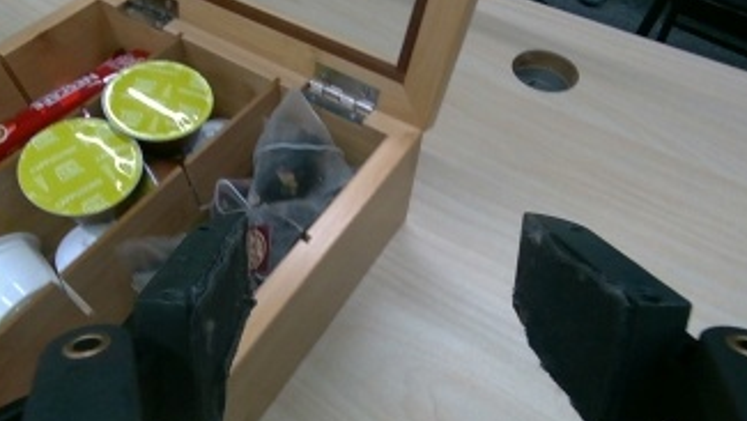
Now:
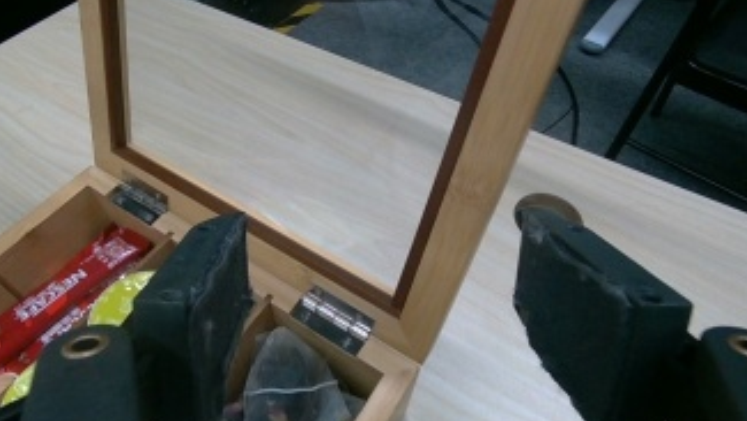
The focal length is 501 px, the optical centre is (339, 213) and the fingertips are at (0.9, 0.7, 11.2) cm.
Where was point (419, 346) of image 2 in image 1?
[421, 109]
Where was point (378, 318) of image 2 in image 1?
[382, 87]
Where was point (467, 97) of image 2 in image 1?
out of view
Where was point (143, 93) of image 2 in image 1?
out of view
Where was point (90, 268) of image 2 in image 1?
[102, 72]
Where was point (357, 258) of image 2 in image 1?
[361, 36]
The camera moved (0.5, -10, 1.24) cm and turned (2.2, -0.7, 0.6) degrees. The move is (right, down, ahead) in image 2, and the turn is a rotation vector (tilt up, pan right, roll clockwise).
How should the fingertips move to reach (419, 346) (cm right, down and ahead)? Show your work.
In image 1: (421, 109)
Lens distortion: small
Without the rotation = (421, 109) rotated by (-2.2, 0.7, -0.6) degrees = (426, 128)
Parallax in y = 128 − 346 = -218 px
Pixels from centre = 128 − 213 = -85 px
Depth = (focal length × move down − pixels from centre × move ahead) ÷ parallax = (501 × (-10) − (-85) × 1.24) ÷ (-218) = (-5010 − (-105.4)) ÷ (-218) = -4904.6 ÷ (-218) = 22.5 cm
Right of the camera = (x − centre x) × depth ÷ focal length = (419 − 339) × 22.5 ÷ 501 = 3.6 cm
Down from the camera = (y − centre y) × depth ÷ focal length = (346 − 213) × 22.5 ÷ 501 = 6.0 cm
Offset = (right, down, depth) − fingertips = (3.6, 6.0, 22.5) − (0.9, 0.7, 11.2) = (2.7, 5.3, 11.3) cm
Between the fingers? no
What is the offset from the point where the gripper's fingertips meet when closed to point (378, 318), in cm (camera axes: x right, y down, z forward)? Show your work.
In image 1: (382, 87)
Lens distortion: small
Without the rotation = (382, 87) rotated by (-2.2, 0.7, -0.6) degrees = (387, 107)
Parallax in y = 107 − 318 = -211 px
Pixels from centre = 107 − 213 = -106 px
Depth = (focal length × move down − pixels from centre × move ahead) ÷ parallax = (501 × (-10) − (-106) × 1.24) ÷ (-211) = (-5010 − (-131.44)) ÷ (-211) = -4878.56 ÷ (-211) = 23.1 cm
Right of the camera = (x − centre x) × depth ÷ focal length = (378 − 339) × 23.1 ÷ 501 = 1.8 cm
Down from the camera = (y − centre y) × depth ÷ focal length = (318 − 213) × 23.1 ÷ 501 = 4.8 cm
Offset = (right, down, depth) − fingertips = (1.8, 4.8, 23.1) − (0.9, 0.7, 11.2) = (0.9, 4.1, 11.9) cm
Between the fingers? no
